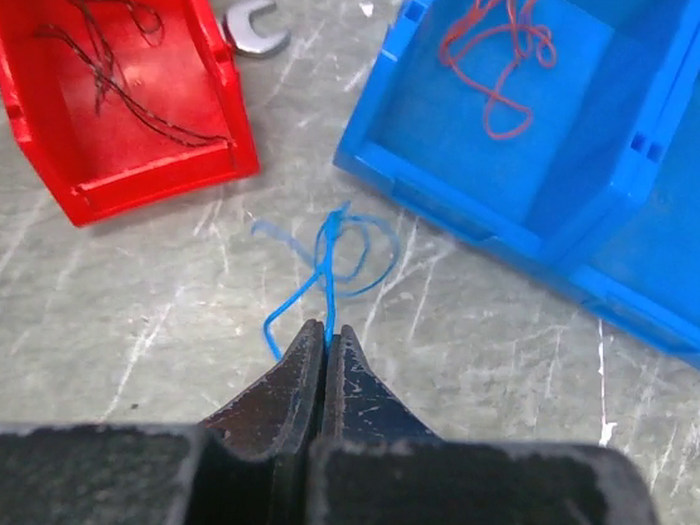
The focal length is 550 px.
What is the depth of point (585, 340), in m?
0.390
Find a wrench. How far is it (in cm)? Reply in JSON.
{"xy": [257, 46], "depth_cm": 38.7}
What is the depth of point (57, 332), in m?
0.346
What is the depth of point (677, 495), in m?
0.381
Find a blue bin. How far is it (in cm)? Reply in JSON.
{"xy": [532, 196], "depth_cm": 39.7}
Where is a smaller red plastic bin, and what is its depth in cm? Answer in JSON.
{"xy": [68, 140], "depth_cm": 34.3}
